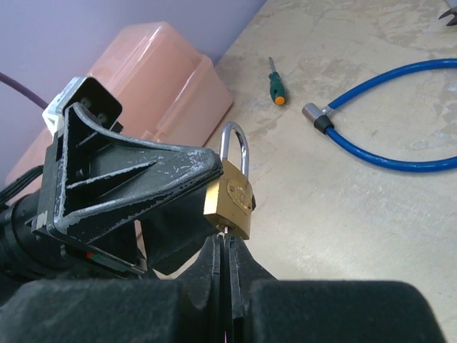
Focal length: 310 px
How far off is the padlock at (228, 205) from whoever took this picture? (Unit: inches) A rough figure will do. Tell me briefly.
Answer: I'd say 6 inches.
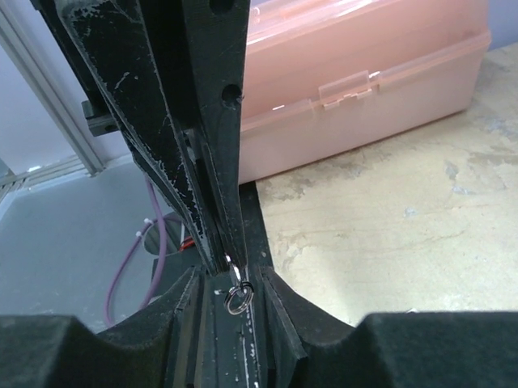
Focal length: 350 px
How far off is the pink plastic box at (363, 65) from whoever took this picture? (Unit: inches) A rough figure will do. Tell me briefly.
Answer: I'd say 18 inches.
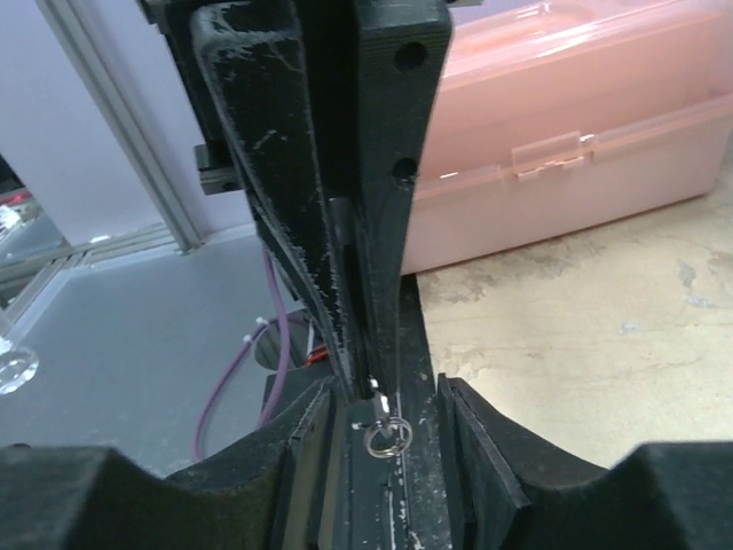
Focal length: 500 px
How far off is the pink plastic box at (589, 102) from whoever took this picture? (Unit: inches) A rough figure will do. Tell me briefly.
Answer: I'd say 19 inches.
